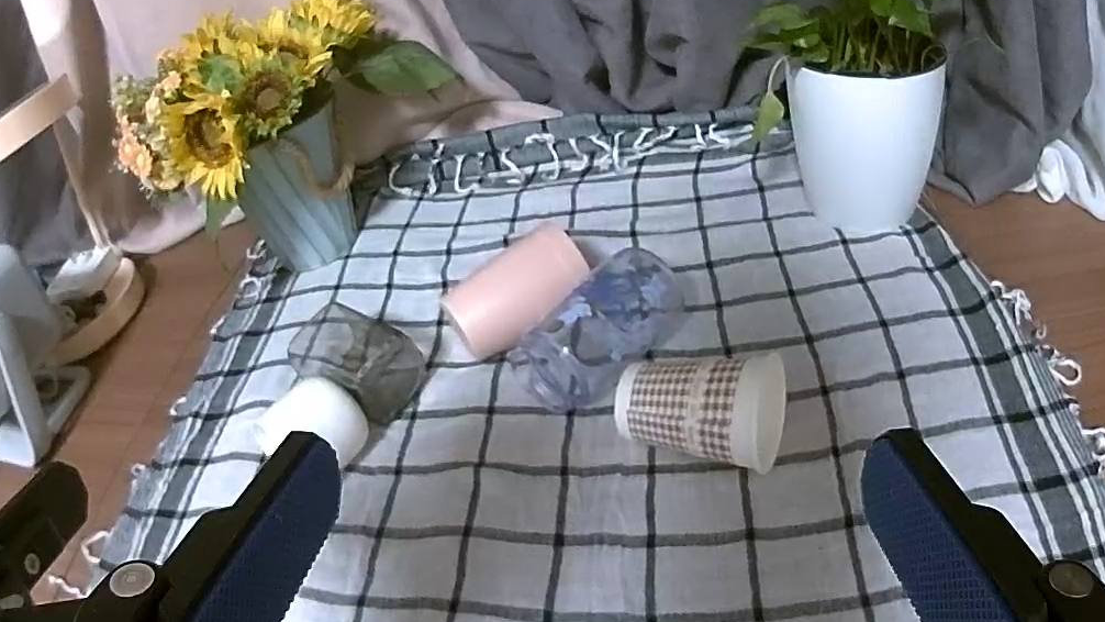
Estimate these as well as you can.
Prompt: To get the paper cup at (701, 407) over to the white mug, would it have to go right or left in the image?
Response: left

Prompt: The pink cup at (514, 302) stays put; if you carried the white mug there, would you move it right or left across the image?
Response: right

Prompt: In this photo, which way must the pink cup at (514, 302) travel vertically to reach the paper cup at (701, 407): up or down?
Response: down

Prompt: How far should the paper cup at (701, 407) move left/right, up/down and forward/back, in the camera's frame, to reach where the blue cup at (596, 328) is? Report lengths in inches.
Response: 2.3 inches to the left, 1.5 inches up and 2.6 inches forward

Prompt: Is the paper cup at (701, 407) wider than 5.6 inches across? (yes/no)
Response: no

Prompt: Relative to the photo, should the pink cup at (514, 302) be pushed down or up so it arrives at the white mug?
Response: down

